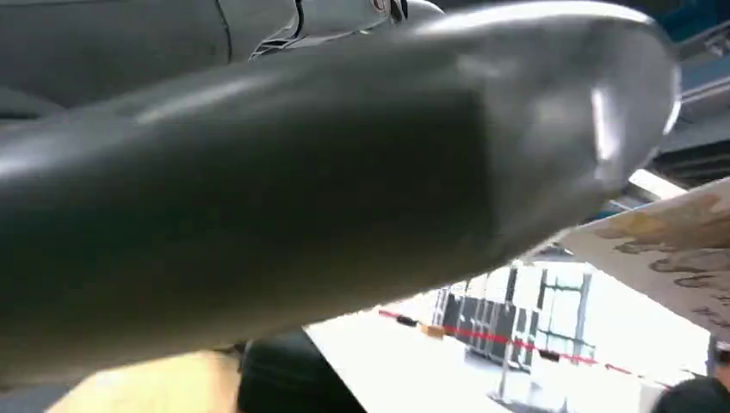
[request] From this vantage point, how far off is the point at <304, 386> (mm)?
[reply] 507 mm
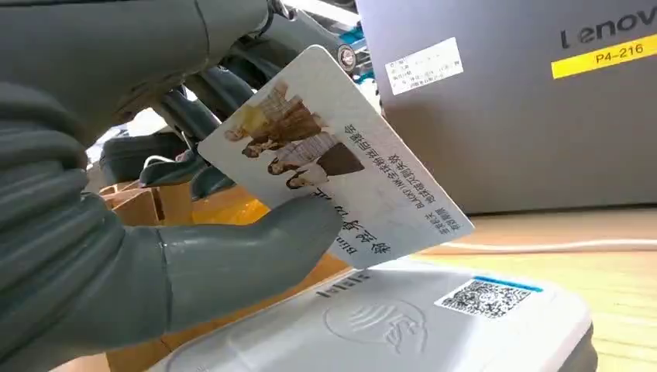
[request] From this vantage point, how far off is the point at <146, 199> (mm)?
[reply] 160 mm
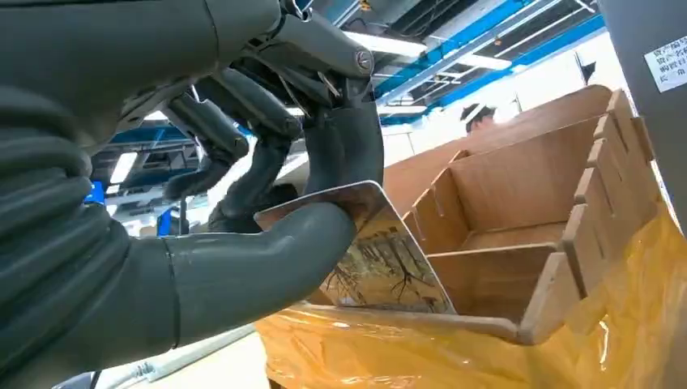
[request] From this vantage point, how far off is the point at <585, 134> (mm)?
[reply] 192 mm
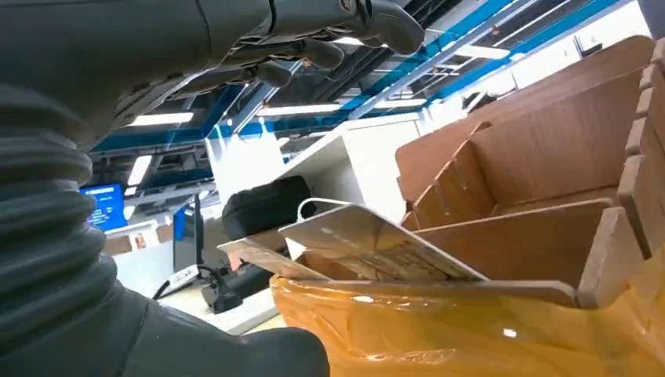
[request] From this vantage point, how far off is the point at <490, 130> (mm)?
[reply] 224 mm
